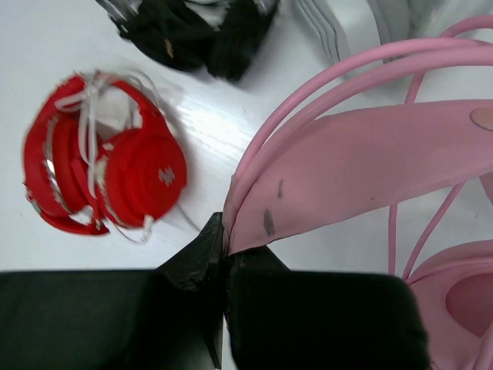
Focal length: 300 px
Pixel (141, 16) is 0.066m above the table.
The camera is 0.303m above the table.
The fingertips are 0.159m off the table.
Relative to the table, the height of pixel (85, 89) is 0.037m.
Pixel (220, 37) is 0.069m above the table.
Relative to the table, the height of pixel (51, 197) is 0.072m.
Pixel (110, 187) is 0.074m above the table.
